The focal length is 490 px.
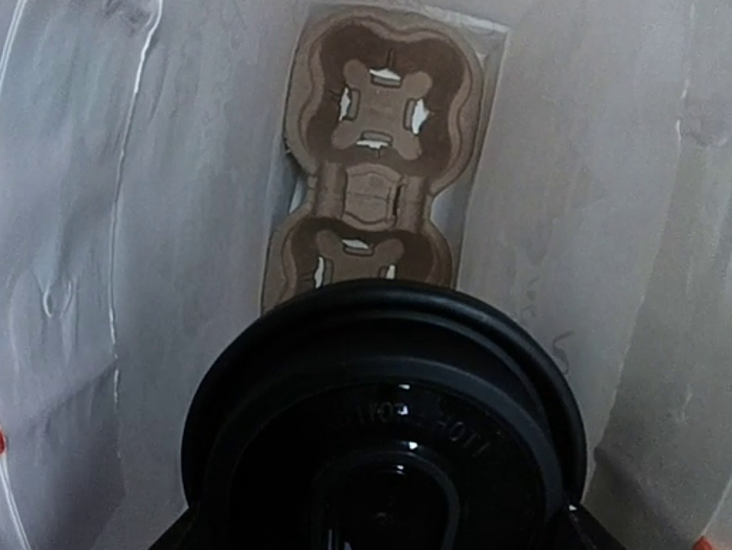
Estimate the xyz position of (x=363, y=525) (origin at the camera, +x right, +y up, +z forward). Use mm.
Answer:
(-1, -46, 82)

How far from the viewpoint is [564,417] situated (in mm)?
91

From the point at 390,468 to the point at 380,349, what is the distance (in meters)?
0.021

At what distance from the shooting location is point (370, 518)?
0.082 metres

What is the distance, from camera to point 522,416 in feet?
0.259

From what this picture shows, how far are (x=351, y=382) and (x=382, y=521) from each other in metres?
0.028

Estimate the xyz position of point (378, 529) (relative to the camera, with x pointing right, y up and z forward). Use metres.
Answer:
(0.002, -0.047, 0.082)

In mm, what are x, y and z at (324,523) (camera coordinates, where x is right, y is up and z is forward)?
(-8, -44, 79)

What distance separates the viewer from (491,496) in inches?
3.24

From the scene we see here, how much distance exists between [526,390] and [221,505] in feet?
0.205

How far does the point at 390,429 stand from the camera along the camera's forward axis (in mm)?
81

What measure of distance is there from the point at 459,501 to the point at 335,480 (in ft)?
0.077

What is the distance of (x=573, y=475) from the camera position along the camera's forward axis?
0.090 metres

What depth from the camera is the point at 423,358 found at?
0.260ft

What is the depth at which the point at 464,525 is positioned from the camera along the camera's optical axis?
0.083 m

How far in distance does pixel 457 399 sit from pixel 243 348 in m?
0.041

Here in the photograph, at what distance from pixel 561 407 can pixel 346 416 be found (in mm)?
44

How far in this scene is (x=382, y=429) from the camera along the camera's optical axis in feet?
0.266
